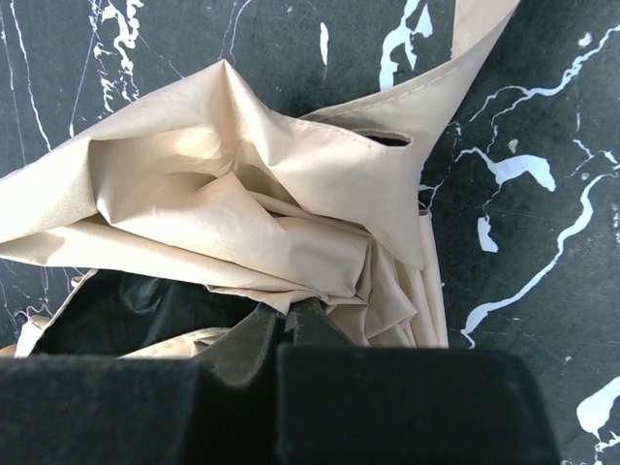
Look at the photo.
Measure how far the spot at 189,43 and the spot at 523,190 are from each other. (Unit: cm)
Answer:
10.7
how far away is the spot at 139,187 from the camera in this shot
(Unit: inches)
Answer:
4.1
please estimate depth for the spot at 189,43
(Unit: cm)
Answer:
13.1
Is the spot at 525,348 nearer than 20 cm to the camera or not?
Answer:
Yes
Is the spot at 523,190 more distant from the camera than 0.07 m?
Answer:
Yes
